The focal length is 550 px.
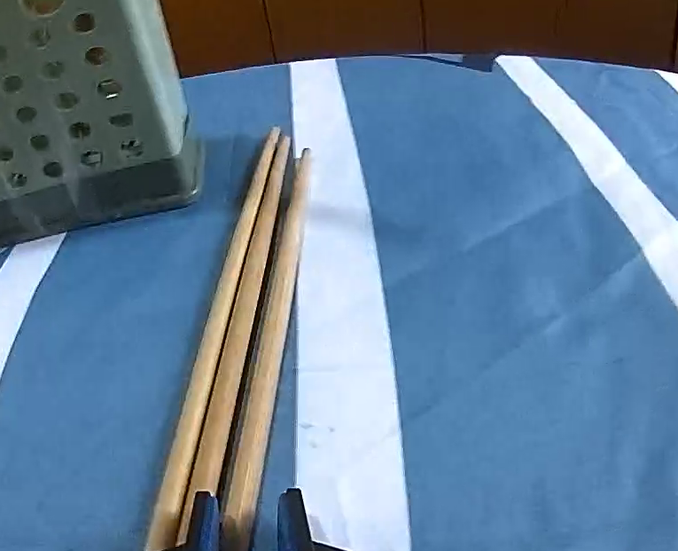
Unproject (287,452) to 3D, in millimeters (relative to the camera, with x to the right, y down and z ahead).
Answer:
(-13, 45, 134)

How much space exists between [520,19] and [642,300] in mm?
1321

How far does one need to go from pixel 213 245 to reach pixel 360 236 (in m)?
0.05

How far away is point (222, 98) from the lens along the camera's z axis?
0.29 m

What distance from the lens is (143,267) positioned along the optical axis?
0.19 m

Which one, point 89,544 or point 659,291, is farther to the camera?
point 659,291

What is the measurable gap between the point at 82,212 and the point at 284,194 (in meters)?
0.09

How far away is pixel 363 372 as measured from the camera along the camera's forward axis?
15.1 centimetres

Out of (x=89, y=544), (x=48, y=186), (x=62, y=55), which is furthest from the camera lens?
(x=48, y=186)

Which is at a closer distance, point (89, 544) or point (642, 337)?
point (89, 544)

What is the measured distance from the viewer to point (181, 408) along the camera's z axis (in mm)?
145

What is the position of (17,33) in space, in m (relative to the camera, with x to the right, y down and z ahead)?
(-0.106, -0.091, 0.155)

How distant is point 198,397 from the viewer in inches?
5.58

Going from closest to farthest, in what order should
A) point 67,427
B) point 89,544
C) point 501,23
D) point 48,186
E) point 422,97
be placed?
point 89,544 → point 67,427 → point 48,186 → point 422,97 → point 501,23

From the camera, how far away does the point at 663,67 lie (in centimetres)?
132.8

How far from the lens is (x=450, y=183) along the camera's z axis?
0.22 meters

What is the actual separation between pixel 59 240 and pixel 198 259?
0.07m

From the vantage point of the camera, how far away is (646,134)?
253mm

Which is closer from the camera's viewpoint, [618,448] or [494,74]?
[618,448]

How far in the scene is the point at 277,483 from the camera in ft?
0.42

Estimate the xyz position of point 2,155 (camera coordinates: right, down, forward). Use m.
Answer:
(-0.133, -0.055, 0.189)

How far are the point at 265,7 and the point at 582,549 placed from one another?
128.7cm

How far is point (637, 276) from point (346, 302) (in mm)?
105
